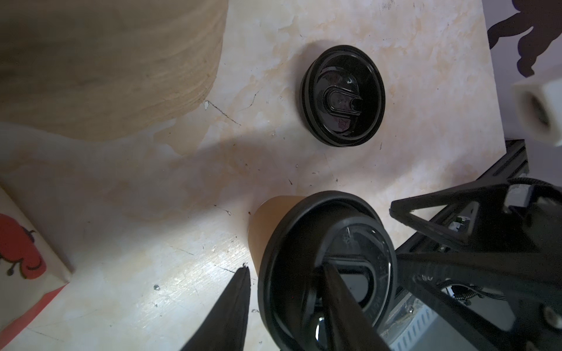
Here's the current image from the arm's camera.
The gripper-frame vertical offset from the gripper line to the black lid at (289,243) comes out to 0.9 cm up.
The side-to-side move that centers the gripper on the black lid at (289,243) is 0.3 cm to the right.
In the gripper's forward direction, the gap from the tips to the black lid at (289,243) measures 1.3 cm.
